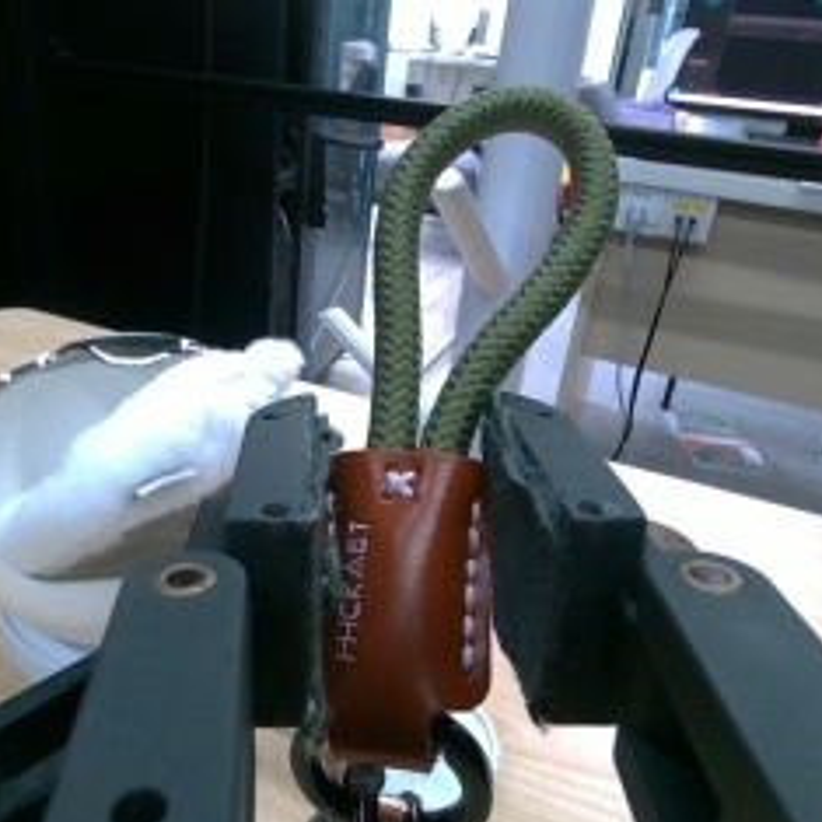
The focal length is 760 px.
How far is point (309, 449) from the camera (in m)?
0.09
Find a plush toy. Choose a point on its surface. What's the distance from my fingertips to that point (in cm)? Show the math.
Where the fingertips would meet: pixel (401, 463), depth ≈ 11.2 cm
Plush toy: pixel (148, 459), depth ≈ 23.7 cm
Ahead = object depth - fingertip depth = 23.7 - 11.2 = 12.5 cm
Right of the fingertips ≈ -6.9 cm
Down from the fingertips ≈ 0.6 cm
Straight-line distance = sqrt(ahead^2 + right^2 + down^2) = sqrt(12.5^2 + (-6.9)^2 + 0.6^2) = 14.3 cm
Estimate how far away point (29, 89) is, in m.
1.23
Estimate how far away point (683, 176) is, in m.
1.30
